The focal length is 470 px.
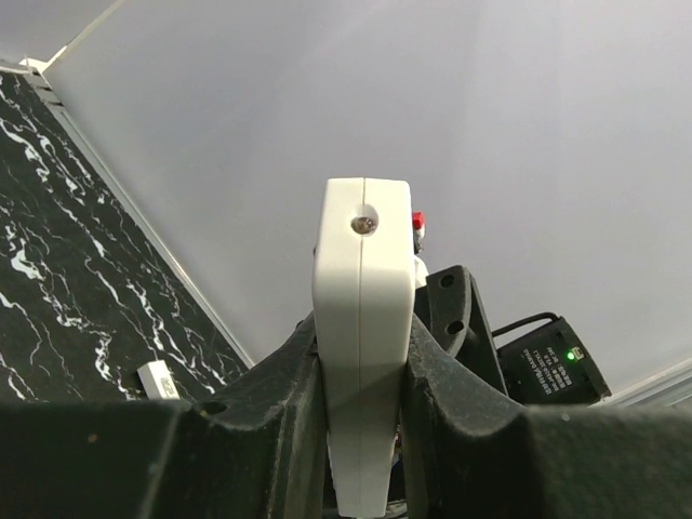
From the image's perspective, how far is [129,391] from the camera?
0.589 meters

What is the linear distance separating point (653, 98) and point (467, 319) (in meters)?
0.661

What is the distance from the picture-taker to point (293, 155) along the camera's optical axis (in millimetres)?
789

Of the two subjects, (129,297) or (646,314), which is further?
(646,314)

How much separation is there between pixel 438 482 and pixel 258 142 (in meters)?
0.784

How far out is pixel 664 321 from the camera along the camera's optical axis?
764 millimetres

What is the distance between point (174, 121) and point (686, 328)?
94.3cm

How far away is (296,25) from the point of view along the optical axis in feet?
2.398

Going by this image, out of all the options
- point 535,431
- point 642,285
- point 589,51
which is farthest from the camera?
point 642,285

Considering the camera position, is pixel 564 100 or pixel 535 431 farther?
pixel 564 100

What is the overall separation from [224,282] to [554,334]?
27.53 inches

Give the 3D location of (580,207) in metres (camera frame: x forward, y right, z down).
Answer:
(0.731, 0.377, -0.085)

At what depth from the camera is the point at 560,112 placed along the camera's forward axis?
695 mm

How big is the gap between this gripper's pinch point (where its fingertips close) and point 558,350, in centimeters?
17.7

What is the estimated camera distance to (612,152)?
698 mm

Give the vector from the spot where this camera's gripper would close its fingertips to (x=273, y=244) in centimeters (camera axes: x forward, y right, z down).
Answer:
(69.4, -13.5, -4.5)

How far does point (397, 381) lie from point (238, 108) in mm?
758

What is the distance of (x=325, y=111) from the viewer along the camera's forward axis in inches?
29.89

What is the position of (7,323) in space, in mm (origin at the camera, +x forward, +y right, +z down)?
(507, -358, 68)

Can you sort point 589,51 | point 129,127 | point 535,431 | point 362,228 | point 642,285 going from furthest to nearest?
point 129,127 → point 642,285 → point 589,51 → point 362,228 → point 535,431

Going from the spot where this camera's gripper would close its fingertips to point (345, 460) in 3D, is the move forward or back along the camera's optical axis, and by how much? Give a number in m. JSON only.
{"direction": "back", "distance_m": 0.023}

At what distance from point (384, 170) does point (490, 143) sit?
0.174 metres

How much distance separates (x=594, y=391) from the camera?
26.1 cm

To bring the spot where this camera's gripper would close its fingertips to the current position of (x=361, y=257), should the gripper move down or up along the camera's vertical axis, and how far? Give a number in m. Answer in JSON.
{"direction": "up", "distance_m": 0.019}

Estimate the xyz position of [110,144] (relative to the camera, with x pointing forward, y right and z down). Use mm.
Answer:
(846, -415, -204)

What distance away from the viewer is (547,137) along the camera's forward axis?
70.9 cm
